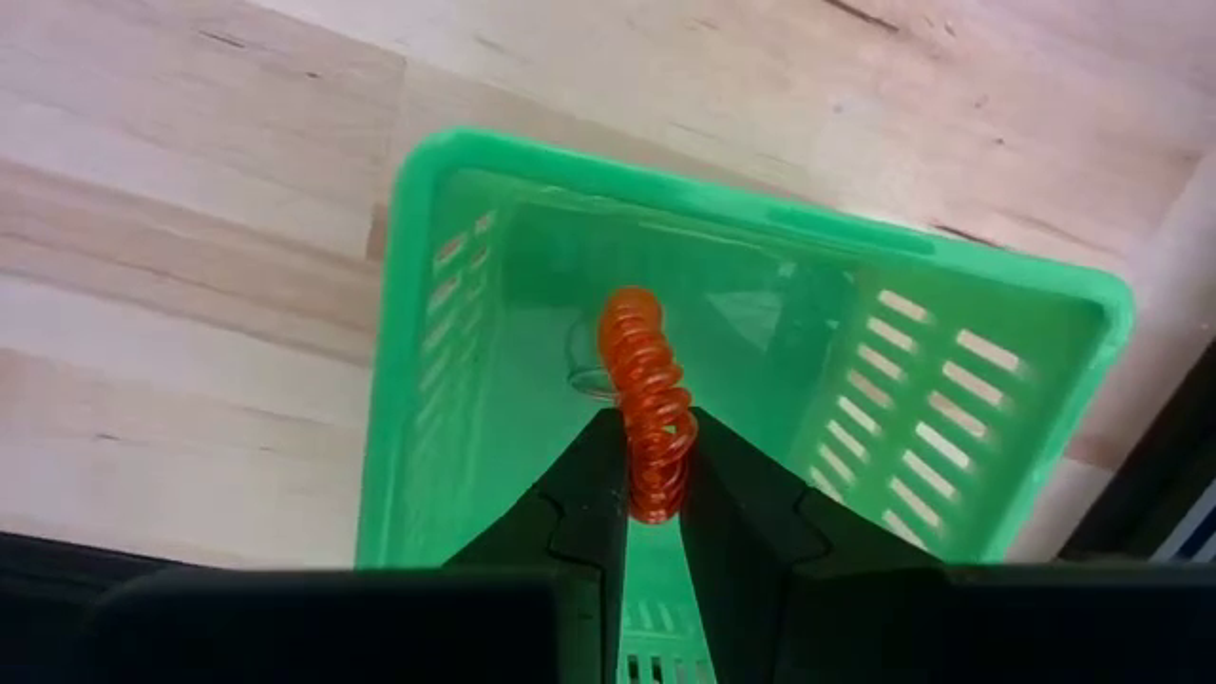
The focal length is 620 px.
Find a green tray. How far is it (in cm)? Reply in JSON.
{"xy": [901, 352], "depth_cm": 14.4}
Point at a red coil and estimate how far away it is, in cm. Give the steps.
Location: (635, 350)
Opposite edges: (628, 287), (673, 515)
Span in the image = sqrt((673 - 628)**2 + (515 - 287)**2) = 232 px
True span ~ 3.7 cm
Depth = focal length * true span / span in the image = 620 * 3.7 / 232 = 9.9 cm
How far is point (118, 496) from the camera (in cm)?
15.7
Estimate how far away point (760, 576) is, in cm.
6.4
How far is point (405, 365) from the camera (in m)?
0.088
